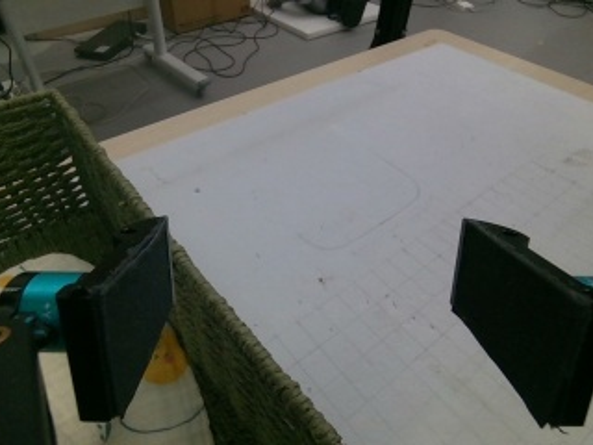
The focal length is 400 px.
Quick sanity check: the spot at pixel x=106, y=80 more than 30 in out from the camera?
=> yes
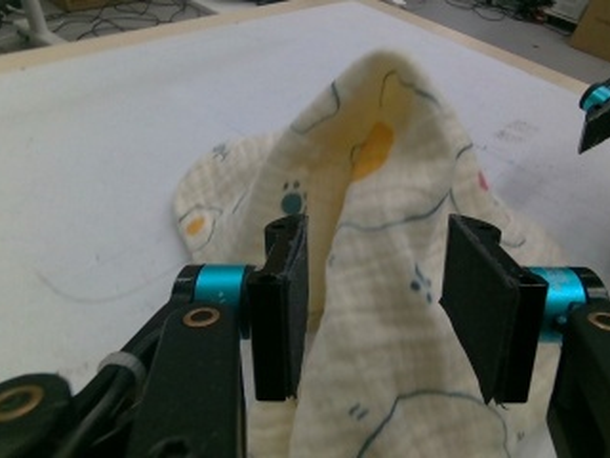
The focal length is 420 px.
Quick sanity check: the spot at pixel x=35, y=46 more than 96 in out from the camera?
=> no
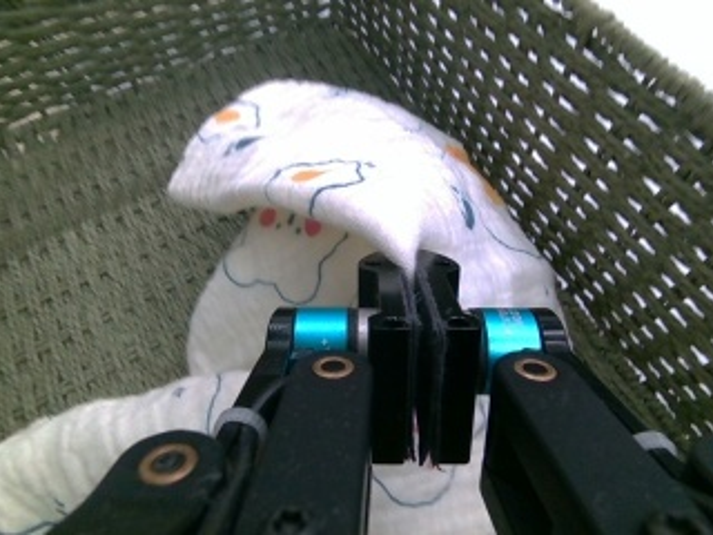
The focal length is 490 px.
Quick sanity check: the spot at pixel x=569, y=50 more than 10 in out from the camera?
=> no
